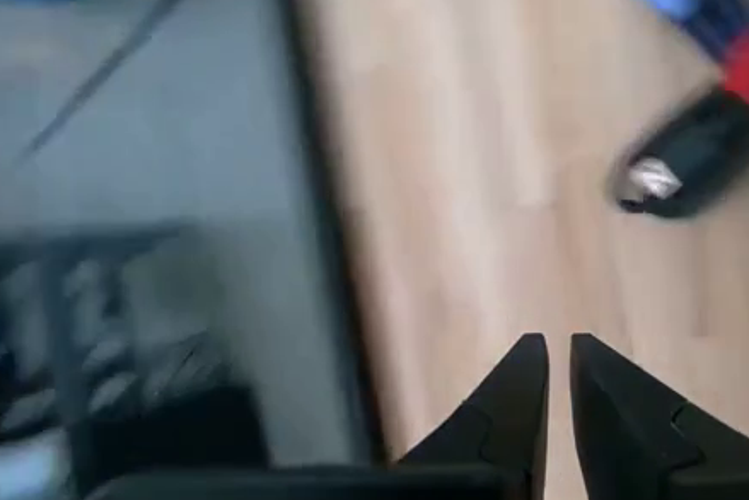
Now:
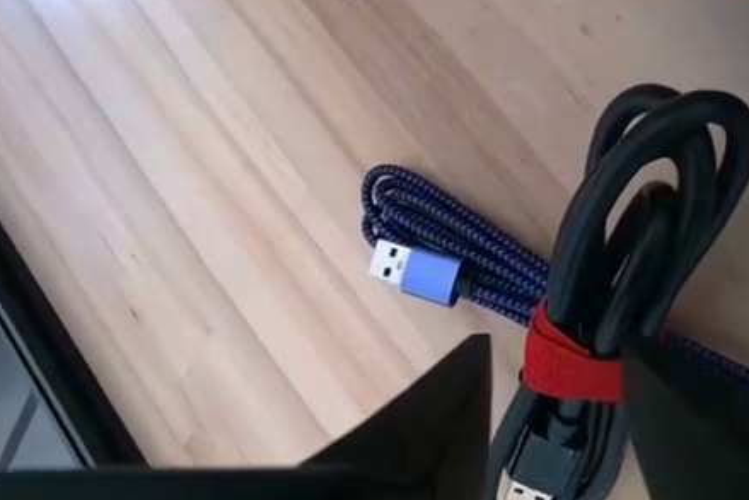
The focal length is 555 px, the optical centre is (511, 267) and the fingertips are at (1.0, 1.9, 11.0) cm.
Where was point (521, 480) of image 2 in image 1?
[662, 161]
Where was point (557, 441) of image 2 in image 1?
[709, 130]
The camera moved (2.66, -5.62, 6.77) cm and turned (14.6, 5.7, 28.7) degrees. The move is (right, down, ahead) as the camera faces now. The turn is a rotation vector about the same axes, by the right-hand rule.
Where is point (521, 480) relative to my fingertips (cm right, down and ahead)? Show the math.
In image 1: (662, 161)
Lens distortion: small
Without the rotation = (662, 161) rotated by (-14.6, -5.7, -28.7) degrees = (571, 255)
Shift in y = 255 − 480 = -225 px
Pixels from centre = 255 − 267 = -12 px
Depth = (focal length × move down − pixels from centre × move ahead) / shift = (555 × (-5.62) − (-12) × 6.77) / (-225) = (-3119.1 − (-81.24)) / (-225) = -3037.86 / (-225) = 13.5 cm
Right of the camera = (x − centre x) × depth / focal length = (521 − 511) × 13.5 / 555 = 0.2 cm
Down from the camera = (y − centre y) × depth / focal length = (480 − 267) × 13.5 / 555 = 5.2 cm
From the fingertips = (right, down, depth) − fingertips = (0.2, 5.2, 13.5) − (1.0, 1.9, 11.0) = (-0.8, 3.3, 2.5) cm
Between the fingers? no
